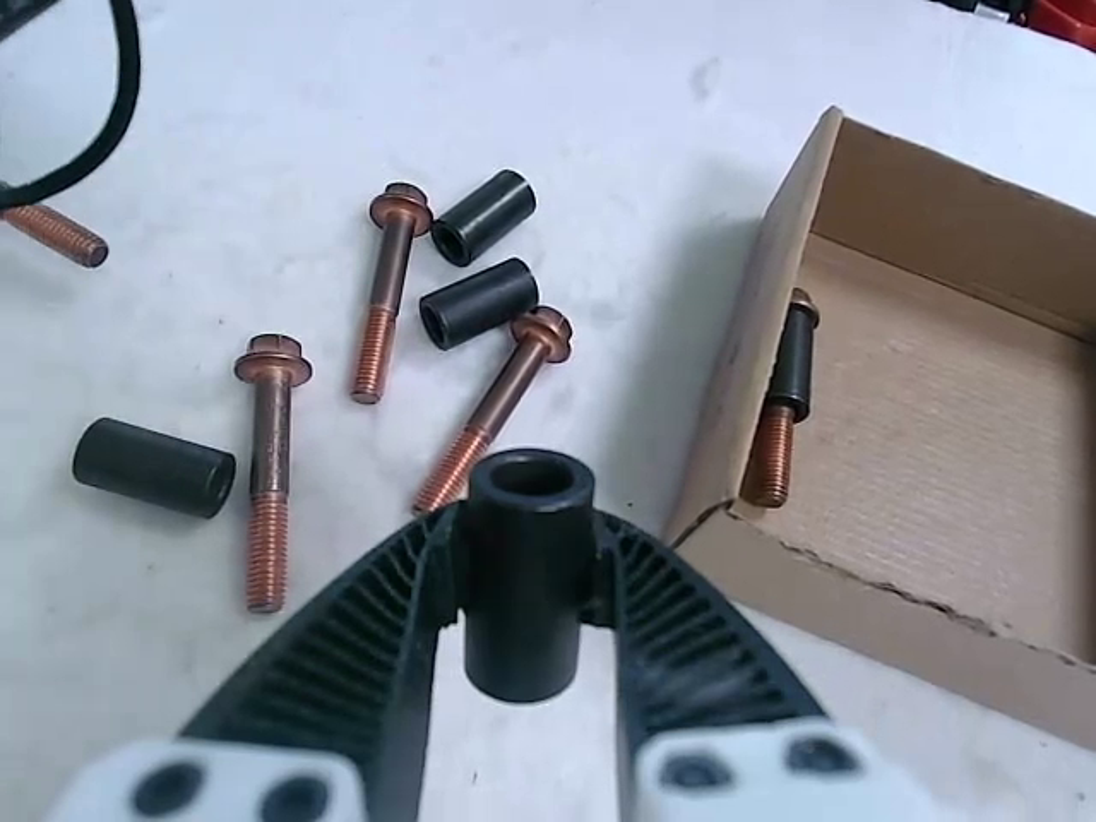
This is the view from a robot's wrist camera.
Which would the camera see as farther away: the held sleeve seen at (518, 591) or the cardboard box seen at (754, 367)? The cardboard box.
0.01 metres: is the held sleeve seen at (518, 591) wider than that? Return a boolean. True
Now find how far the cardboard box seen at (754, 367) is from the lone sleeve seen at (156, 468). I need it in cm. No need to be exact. 16 centimetres.
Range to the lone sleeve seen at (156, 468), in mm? 198 millimetres.
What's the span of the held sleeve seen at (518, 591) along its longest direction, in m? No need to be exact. 0.04 metres.
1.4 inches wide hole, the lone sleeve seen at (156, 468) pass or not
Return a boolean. True
